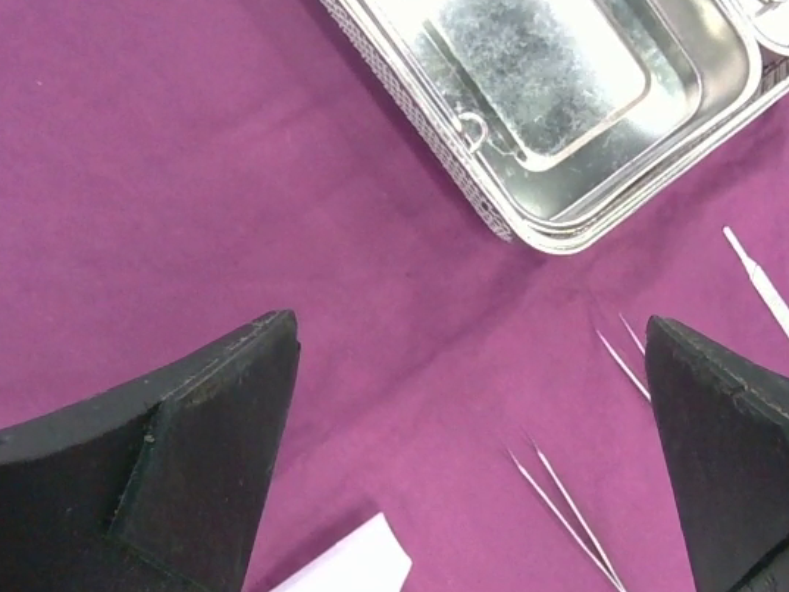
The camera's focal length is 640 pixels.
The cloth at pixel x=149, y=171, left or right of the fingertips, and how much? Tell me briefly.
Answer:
165 mm left, roughly.
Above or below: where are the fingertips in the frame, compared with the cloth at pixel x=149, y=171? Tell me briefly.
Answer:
In the frame, the fingertips are below the cloth at pixel x=149, y=171.
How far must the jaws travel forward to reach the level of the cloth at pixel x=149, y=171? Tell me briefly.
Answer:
155 mm along the approach axis.
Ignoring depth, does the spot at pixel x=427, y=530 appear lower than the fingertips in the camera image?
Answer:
Yes.
